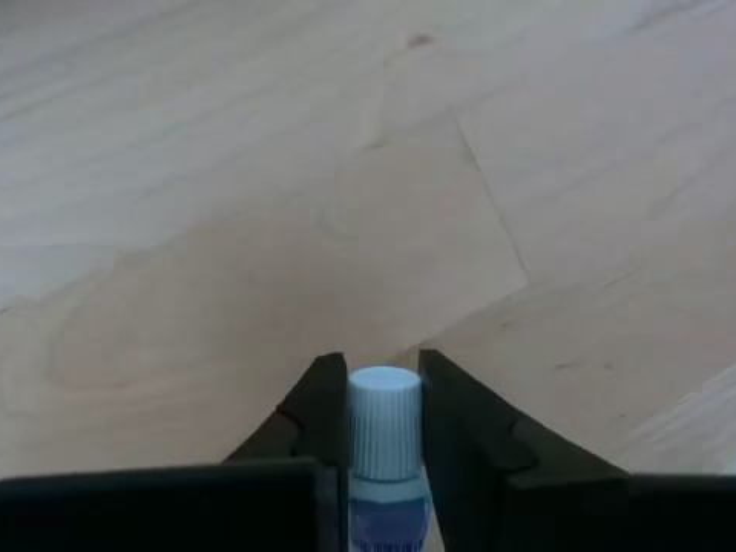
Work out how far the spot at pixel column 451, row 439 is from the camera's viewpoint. 7.9 centimeters
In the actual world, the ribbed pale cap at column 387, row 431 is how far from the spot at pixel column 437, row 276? 4.3 centimeters
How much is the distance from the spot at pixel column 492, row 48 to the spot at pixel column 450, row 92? 1.7 centimeters
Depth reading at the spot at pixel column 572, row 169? 13.0 centimeters
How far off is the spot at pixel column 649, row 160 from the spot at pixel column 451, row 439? 10.0 centimeters
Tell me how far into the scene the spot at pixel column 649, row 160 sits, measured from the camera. 13.5 centimeters
